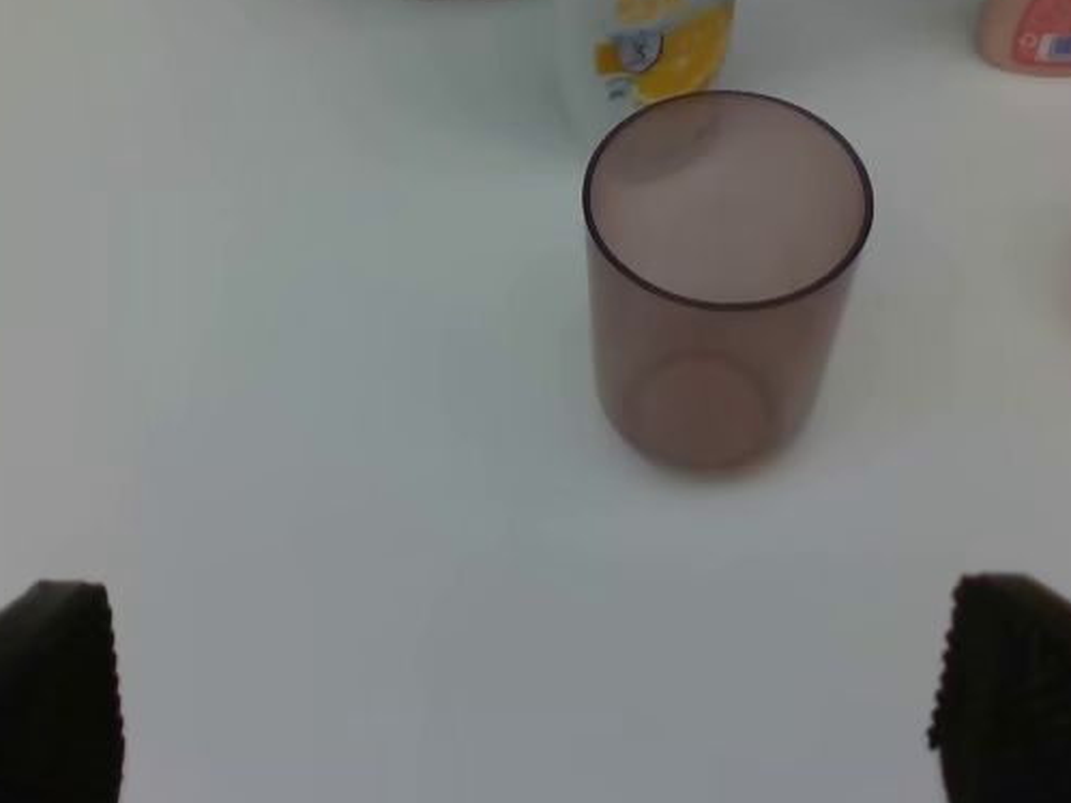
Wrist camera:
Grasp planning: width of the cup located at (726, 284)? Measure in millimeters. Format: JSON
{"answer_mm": 65}
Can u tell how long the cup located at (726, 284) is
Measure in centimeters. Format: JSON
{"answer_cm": 11.2}
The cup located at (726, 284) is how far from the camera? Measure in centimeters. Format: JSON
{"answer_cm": 36.8}
